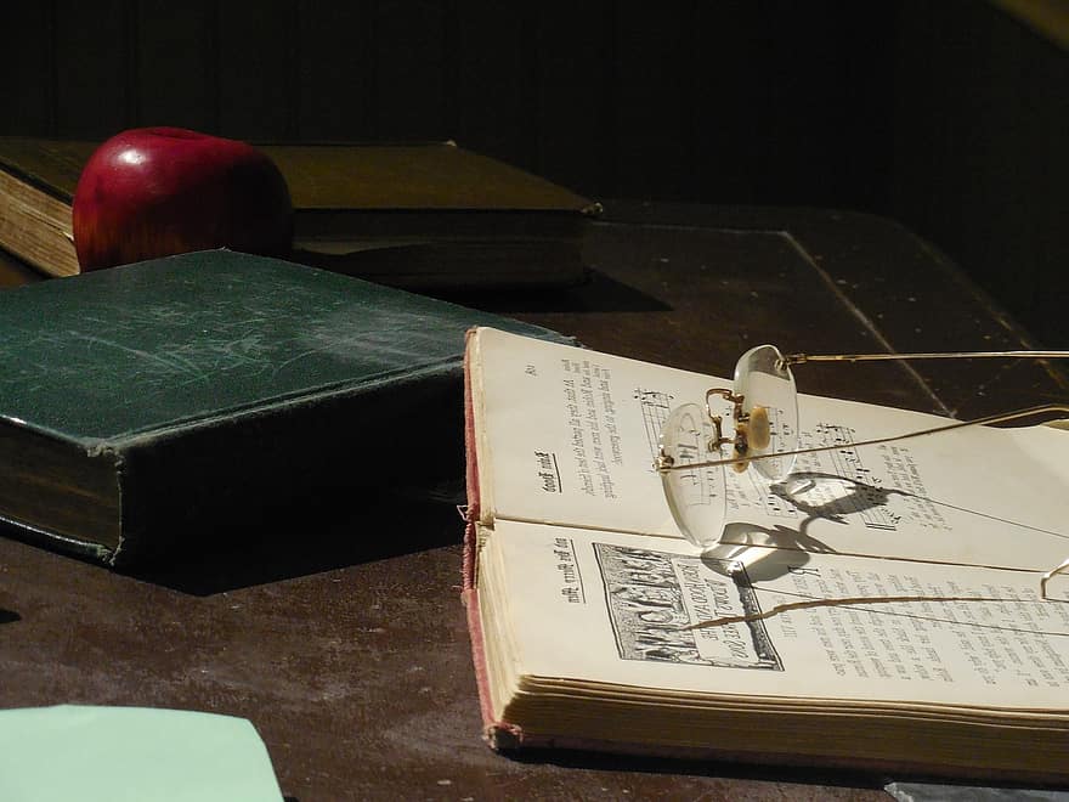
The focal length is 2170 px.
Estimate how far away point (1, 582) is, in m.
0.56
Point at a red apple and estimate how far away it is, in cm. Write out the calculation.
Location: (177, 198)
Edges: (75, 201), (287, 196)
Apparent size = sqrt((287 - 75)^2 + (201 - 196)^2) = 212 px
True size: about 7.6 cm
Depth = focal length * true size / apparent size = 2170 * 7.6 / 212 = 77.8 cm
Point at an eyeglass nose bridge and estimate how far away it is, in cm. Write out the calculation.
Location: (740, 425)
Edges: (720, 388), (740, 472)
Apparent size = sqrt((740 - 720)^2 + (472 - 388)^2) = 86 px
True size: about 2.4 cm
Depth = focal length * true size / apparent size = 2170 * 2.4 / 86 = 60.6 cm
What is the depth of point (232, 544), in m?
0.59
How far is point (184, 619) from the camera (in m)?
0.55
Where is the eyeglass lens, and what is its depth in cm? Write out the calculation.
Location: (693, 481)
Edges: (682, 405), (703, 547)
Apparent size = sqrt((703 - 682)^2 + (547 - 405)^2) = 144 px
True size: about 3.7 cm
Depth = focal length * true size / apparent size = 2170 * 3.7 / 144 = 55.8 cm
